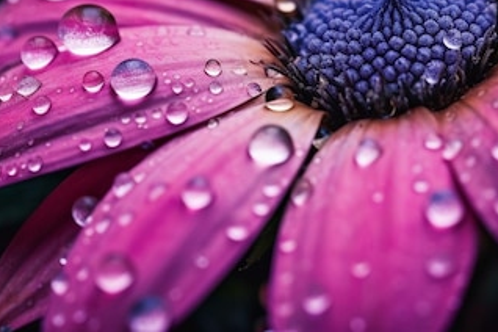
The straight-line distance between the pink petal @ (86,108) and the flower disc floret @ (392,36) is 2.1 centimeters.
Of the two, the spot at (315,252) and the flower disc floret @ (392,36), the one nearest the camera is the spot at (315,252).
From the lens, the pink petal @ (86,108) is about 9.9 centimeters away.
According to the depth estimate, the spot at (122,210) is 9.3 centimeters from the camera.
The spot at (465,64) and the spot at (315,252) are 2.3 centimeters apart.
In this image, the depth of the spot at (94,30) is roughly 10.5 centimeters.
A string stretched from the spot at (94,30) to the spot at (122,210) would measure 1.5 centimeters.
